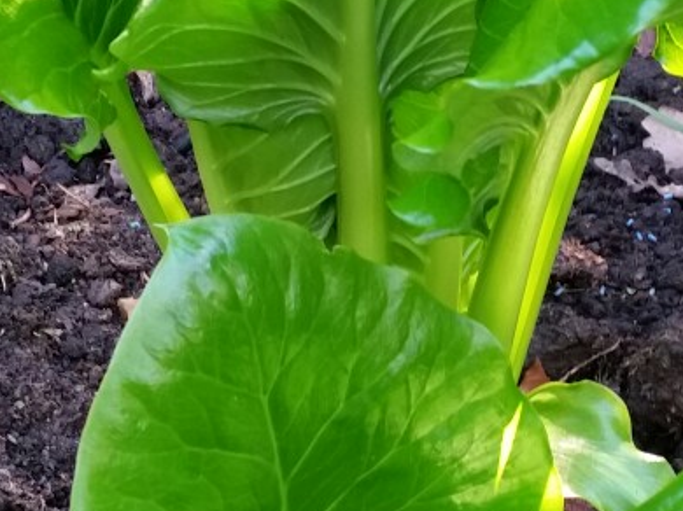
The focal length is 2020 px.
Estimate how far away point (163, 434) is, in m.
0.72
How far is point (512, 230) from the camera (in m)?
0.85
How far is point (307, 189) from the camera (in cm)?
88.2
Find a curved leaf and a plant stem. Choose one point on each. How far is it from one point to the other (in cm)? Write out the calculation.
Curved leaf: pixel (598, 447), depth ≈ 84.0 cm
Plant stem: pixel (538, 217), depth ≈ 84.9 cm
Gap across the image ≈ 9.9 cm
Depth gap = 84.9 − 84.0 = 0.9 cm
Distance = √(gap across the image² + depth gap²) = √(9.9² + 0.9²) = 9.9 cm
